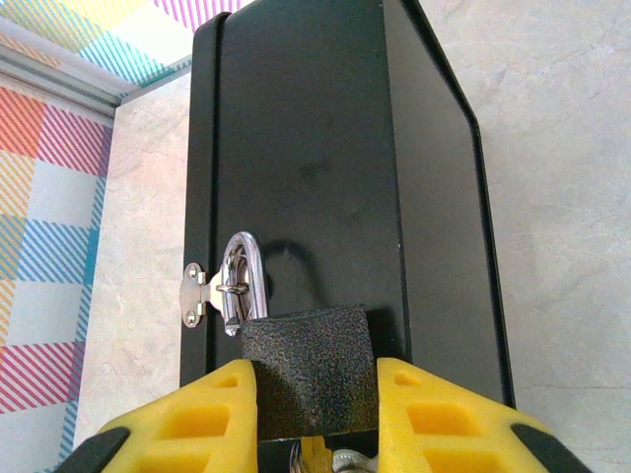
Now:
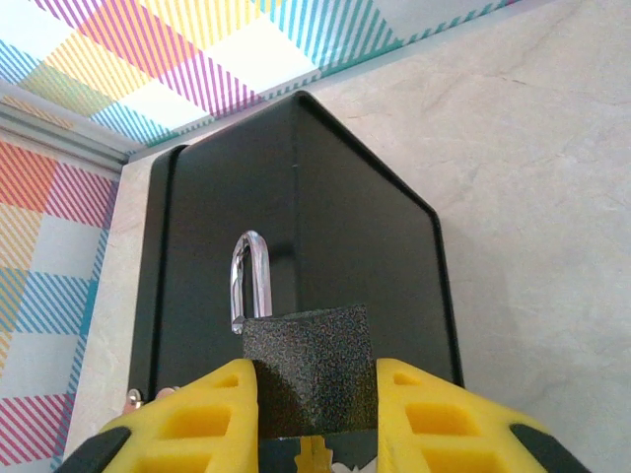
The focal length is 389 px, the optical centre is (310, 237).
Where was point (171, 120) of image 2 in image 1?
[166, 53]
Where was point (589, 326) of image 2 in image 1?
[624, 214]
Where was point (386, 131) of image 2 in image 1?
hidden
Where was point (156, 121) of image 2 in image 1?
[150, 56]
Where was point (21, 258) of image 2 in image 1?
[17, 205]
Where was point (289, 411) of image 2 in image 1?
on the gripper
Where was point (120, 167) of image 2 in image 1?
[113, 110]
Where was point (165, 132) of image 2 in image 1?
[159, 68]
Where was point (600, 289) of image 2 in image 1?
out of view
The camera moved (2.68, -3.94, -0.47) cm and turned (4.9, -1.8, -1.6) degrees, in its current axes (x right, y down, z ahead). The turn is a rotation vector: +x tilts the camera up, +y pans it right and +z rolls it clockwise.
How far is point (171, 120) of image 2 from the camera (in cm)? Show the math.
In image 1: (166, 53)
Lens distortion: small
Corrected for the turn = (166, 53) rotated by (-4.9, 1.8, 1.6) degrees = (189, 90)
Disparity in y = 90 - 120 = -30 px
Pixels from centre = 90 - 237 = -147 px
Depth = (focal length * move down - pixels from centre * move ahead) / disparity = (389 * (-3.94) - (-147) * (-0.47)) / (-30) = (-1532.66 - 69.09) / (-30) = -1601.75 / (-30) = 53.4 cm
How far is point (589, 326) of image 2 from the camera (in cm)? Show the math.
In image 1: (624, 214)
Lens distortion: small
Corrected for the turn = (624, 214) rotated by (-4.9, 1.8, 1.6) degrees = (645, 256)
Disparity in y = 256 - 326 = -70 px
Pixels from centre = 256 - 237 = 19 px
Depth = (focal length * move down - pixels from centre * move ahead) / disparity = (389 * (-3.94) - 19 * (-0.47)) / (-70) = (-1532.66 - (-8.93)) / (-70) = -1523.73 / (-70) = 21.8 cm
